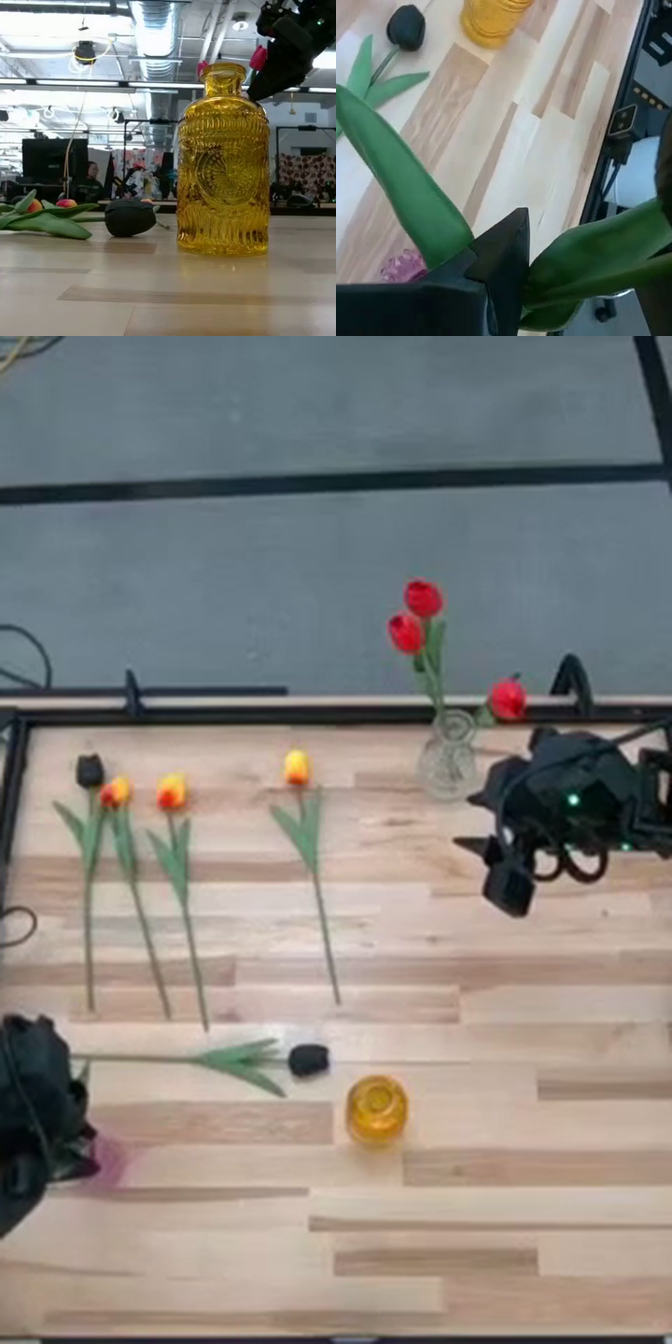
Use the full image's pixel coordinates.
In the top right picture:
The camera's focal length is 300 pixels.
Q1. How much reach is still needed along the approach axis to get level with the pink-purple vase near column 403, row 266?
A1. 14 cm

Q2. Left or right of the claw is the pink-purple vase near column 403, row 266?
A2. left

